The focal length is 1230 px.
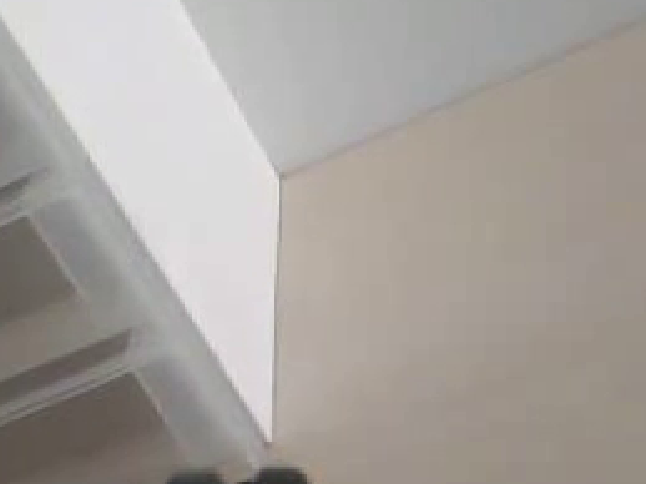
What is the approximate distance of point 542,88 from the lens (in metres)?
0.646

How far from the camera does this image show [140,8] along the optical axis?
556 millimetres

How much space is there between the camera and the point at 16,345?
459mm

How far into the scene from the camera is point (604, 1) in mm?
631

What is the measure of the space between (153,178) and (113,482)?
12.5 centimetres

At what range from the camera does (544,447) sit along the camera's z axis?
1.402 feet

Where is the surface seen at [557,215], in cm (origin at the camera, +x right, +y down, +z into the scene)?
(10.2, -1.1, 54.3)

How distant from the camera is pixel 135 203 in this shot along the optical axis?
45.2 cm

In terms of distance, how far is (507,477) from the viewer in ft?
1.391

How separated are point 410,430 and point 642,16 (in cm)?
28.2

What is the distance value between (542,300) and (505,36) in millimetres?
193

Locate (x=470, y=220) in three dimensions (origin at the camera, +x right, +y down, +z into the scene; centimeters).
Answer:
(6.7, -1.0, 57.1)

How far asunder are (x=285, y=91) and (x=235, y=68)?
0.097 ft

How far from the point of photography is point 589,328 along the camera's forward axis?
1.541ft

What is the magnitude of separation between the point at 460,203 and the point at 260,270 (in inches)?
3.94

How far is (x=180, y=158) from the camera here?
52.8 centimetres

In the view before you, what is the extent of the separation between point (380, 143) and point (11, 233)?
288 millimetres

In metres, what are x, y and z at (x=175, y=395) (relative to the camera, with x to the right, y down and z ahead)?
(-0.057, 0.059, 0.472)

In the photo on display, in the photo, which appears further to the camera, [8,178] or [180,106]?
[180,106]
